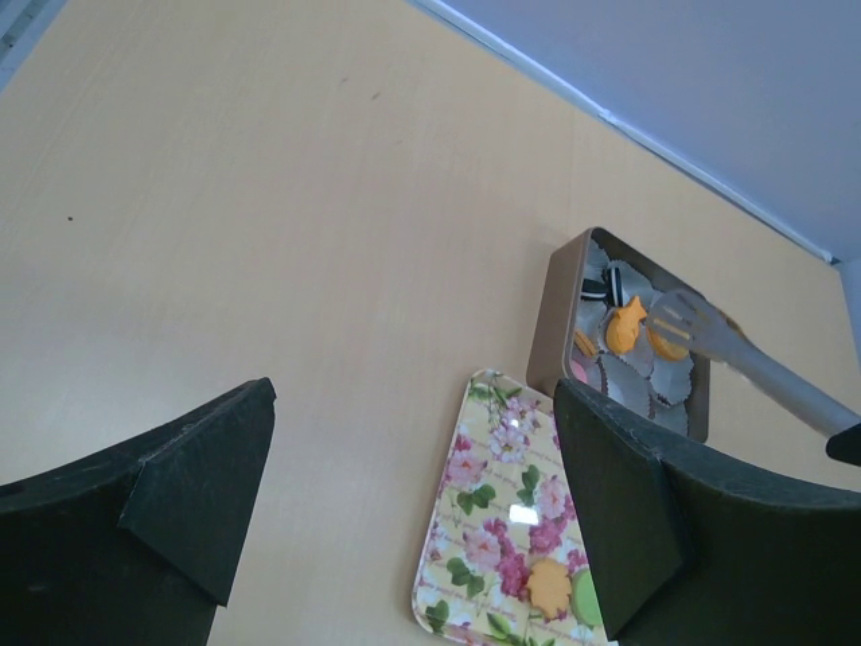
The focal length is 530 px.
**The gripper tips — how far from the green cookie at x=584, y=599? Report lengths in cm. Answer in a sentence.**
The distance separating the green cookie at x=584, y=599 from the fingertips is 37.5 centimetres.

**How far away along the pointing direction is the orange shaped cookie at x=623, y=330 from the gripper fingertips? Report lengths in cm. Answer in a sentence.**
The axial distance from the jaws to the orange shaped cookie at x=623, y=330 is 25.6 centimetres.

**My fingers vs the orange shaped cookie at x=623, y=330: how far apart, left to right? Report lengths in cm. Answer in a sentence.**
Measured left/right from the fingertips, the orange shaped cookie at x=623, y=330 sits 20.0 centimetres right.

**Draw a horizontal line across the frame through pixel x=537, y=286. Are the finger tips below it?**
Yes.

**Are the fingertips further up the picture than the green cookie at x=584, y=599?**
Yes.

